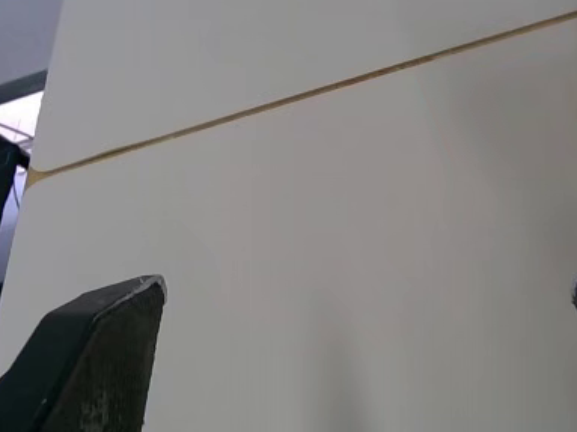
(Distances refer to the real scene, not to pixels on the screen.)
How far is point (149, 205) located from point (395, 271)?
0.123m

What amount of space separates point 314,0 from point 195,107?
99 millimetres

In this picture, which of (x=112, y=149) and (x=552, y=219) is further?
(x=112, y=149)

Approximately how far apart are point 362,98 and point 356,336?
125 millimetres

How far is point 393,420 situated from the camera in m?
0.185

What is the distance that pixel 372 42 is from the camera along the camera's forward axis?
12.10 inches

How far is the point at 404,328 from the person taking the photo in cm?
20.3

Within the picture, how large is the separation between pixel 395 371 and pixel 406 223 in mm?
62

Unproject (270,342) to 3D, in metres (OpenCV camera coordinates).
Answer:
(-0.006, 0.046, 0.215)

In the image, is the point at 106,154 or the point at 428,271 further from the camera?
the point at 106,154

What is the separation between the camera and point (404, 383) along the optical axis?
191 mm

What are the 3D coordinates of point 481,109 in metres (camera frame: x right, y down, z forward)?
(0.085, -0.047, 0.258)

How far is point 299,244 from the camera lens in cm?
24.0

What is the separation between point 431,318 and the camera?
0.203 metres

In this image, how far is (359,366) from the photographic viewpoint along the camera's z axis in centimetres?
20.0

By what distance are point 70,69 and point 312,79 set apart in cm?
16.6

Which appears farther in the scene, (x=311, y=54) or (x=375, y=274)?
(x=311, y=54)

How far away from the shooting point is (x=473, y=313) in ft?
0.655

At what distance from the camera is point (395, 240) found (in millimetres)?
228

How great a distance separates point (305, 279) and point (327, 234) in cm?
2.2

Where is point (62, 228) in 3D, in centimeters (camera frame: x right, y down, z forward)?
(-10.8, 0.6, 28.9)
